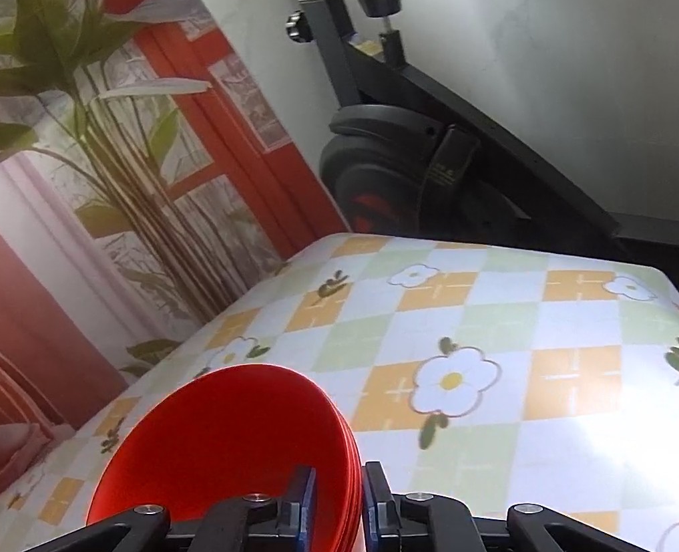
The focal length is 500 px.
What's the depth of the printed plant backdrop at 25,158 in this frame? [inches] 21
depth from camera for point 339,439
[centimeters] 14
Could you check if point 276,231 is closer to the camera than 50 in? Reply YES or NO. YES.
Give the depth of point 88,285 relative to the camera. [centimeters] 60
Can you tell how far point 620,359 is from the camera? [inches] 10
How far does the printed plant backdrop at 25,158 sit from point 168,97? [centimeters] 20
